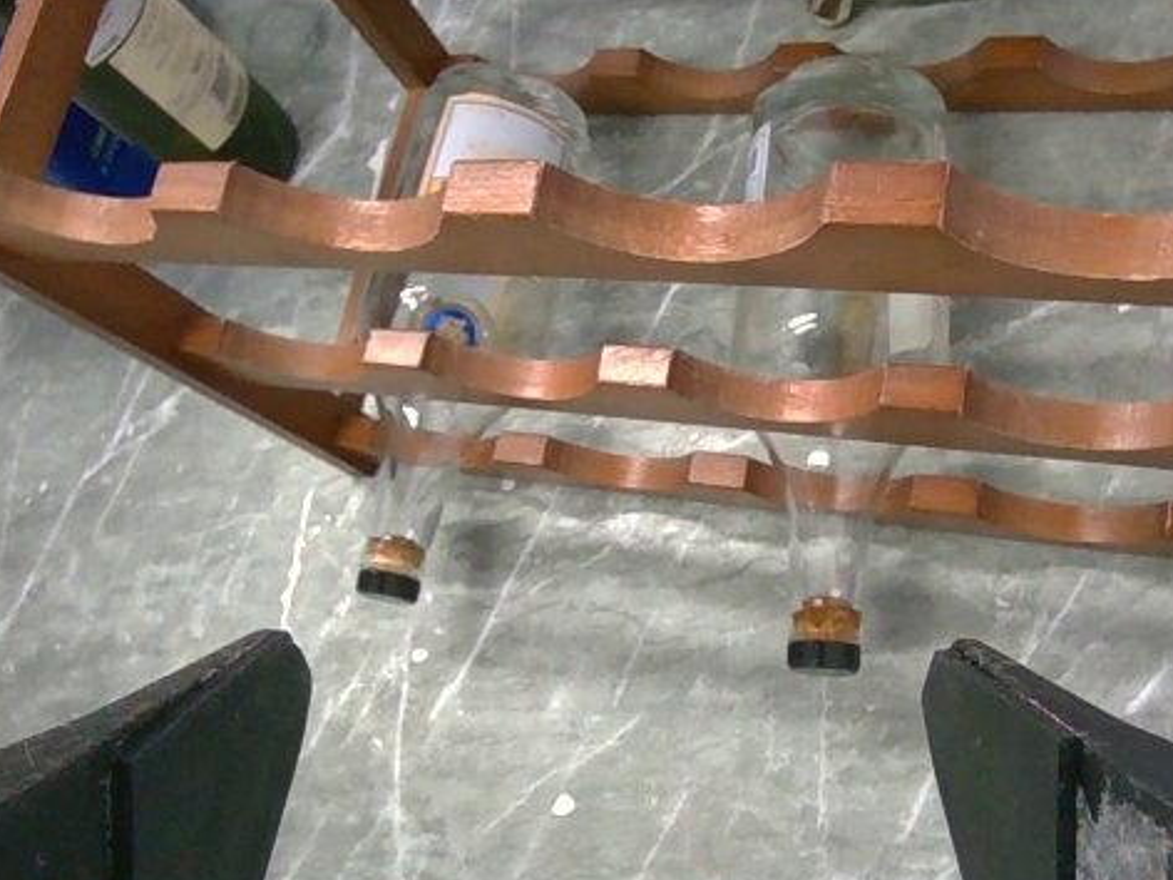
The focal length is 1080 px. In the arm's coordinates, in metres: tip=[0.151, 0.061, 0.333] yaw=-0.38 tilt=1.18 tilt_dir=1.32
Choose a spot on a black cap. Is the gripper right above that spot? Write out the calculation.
Black cap: at (383, 582)
Going straight down, the gripper lands at: (881, 786)
Gap right in the image ≈ -0.207 m
Gap up in the image ≈ 0.089 m
Image right, in the arm's axes = (cos(yaw), sin(yaw)) = (cos(-0.38), sin(-0.38)) = (0.929, -0.371)
Image up, in the arm's axes = (-sin(yaw), cos(yaw)) = (0.371, 0.929)
Move = gap right * image right + gap up * image up = -0.207 * (0.929, -0.371) + 0.089 * (0.371, 0.929) = (-0.159, 0.159) m
New position = tip + move = (0.151, 0.061) + (-0.159, 0.159) = (-0.008, 0.220) m
Distance to move = sqrt((-0.159)^2 + 0.159^2) = 0.225 m
Lined up (within 0.02 m)? 0.225 >= 0.02, so no
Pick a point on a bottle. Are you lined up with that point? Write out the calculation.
Bottle: at (851, 108)
Going straight down, the gripper lands at: (881, 786)
Gap right in the image ≈ 0.012 m (measured parallel to the ground, though from here the point appears left of the landing spot)
Gap up in the image ≈ 0.274 m
Image right, in the arm's axes = (cos(yaw), sin(yaw)) = (cos(-0.38), sin(-0.38)) = (0.929, -0.371)
Image up, in the arm's axes = (-sin(yaw), cos(yaw)) = (0.371, 0.929)
Move = gap right * image right + gap up * image up = 0.012 * (0.929, -0.371) + 0.274 * (0.371, 0.929) = (0.113, 0.250) m
New position = tip + move = (0.151, 0.061) + (0.113, 0.250) = (0.264, 0.311) m
Distance to move = sqrt(0.113^2 + 0.250^2) = 0.274 m
Lined up (within 0.02 m)? 0.274 >= 0.02, so no
